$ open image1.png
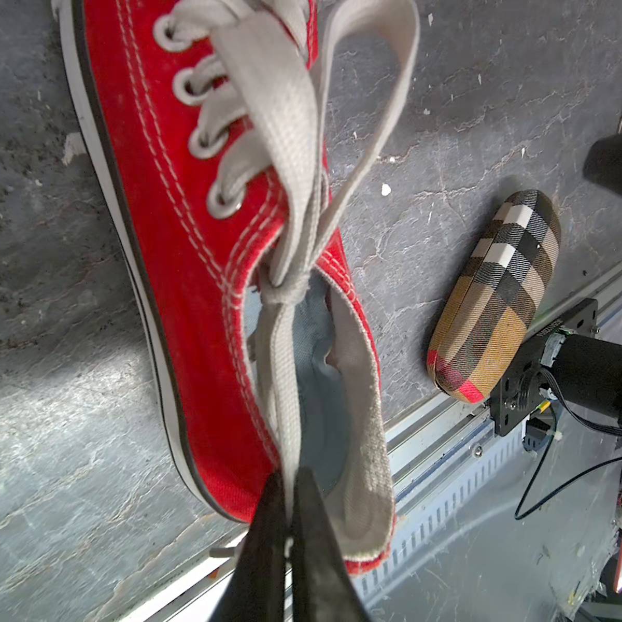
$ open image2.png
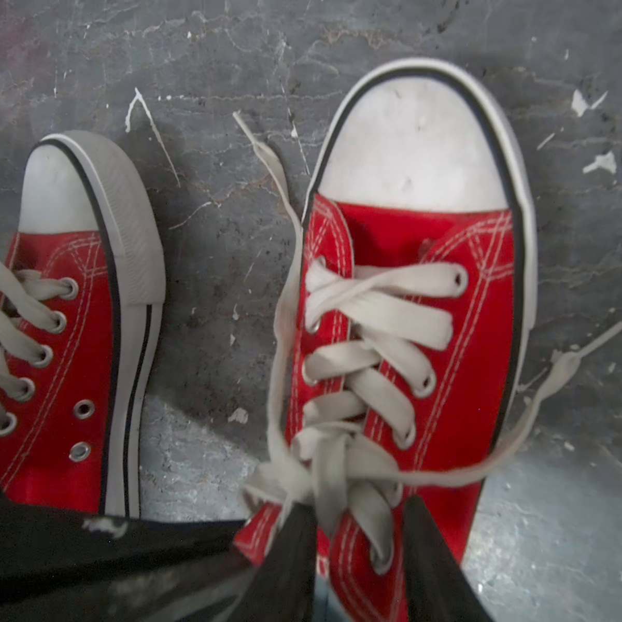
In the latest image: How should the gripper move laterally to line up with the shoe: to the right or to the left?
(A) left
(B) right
B
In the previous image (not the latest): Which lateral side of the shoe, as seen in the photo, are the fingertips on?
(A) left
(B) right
B
